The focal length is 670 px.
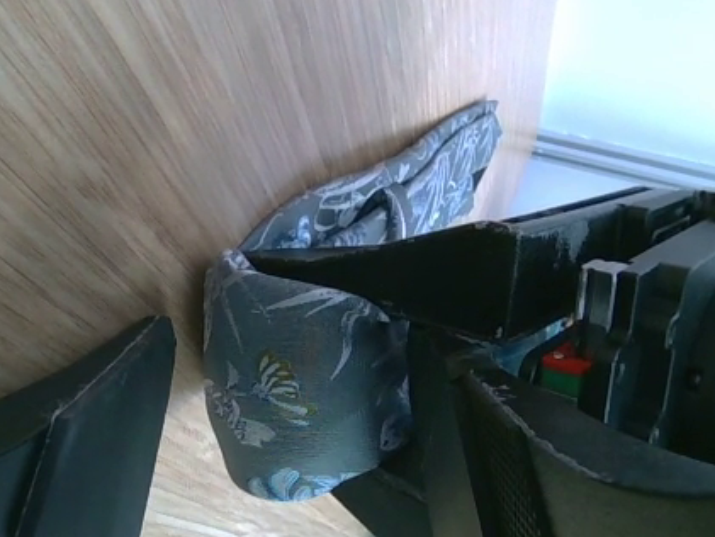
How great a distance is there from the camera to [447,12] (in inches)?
11.54

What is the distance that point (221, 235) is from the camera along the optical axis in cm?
16.3

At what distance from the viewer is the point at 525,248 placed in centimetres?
12.3

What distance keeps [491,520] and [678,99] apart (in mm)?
755

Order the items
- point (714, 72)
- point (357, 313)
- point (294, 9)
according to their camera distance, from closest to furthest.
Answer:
1. point (357, 313)
2. point (294, 9)
3. point (714, 72)

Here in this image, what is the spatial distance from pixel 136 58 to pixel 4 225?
0.126 feet

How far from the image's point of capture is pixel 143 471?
0.407ft

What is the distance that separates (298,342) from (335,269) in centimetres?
2.2

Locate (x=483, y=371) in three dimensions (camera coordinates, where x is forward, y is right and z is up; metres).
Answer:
(0.111, 0.020, -0.017)

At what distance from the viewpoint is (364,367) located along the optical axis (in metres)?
0.138

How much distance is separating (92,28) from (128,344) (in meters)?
0.054

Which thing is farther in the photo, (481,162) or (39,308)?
(481,162)

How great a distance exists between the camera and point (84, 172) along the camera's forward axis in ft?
0.362

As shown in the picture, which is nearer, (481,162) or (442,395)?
(442,395)

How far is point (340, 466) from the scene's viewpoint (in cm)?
14.2

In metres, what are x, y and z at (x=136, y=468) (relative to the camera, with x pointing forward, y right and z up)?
(0.119, -0.040, -0.037)

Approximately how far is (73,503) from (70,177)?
0.172 ft

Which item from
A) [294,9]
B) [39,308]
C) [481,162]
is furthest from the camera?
[481,162]

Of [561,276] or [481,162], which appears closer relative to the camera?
[561,276]

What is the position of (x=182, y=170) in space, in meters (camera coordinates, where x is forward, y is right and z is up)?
(0.139, -0.037, 0.021)

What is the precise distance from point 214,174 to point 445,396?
0.240ft

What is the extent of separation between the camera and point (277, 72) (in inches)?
6.51

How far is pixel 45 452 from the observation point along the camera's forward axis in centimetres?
7.5
